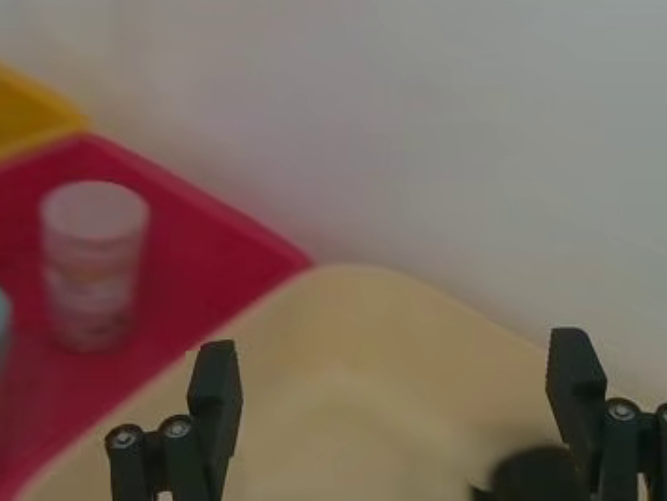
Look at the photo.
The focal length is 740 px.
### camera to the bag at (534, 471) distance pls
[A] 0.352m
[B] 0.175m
[A]

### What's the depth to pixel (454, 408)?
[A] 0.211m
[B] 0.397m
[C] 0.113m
[B]

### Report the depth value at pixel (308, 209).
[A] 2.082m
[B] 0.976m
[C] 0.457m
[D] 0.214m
[C]

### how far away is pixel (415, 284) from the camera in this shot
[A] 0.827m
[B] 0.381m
[B]

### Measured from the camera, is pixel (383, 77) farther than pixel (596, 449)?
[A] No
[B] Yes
[B]

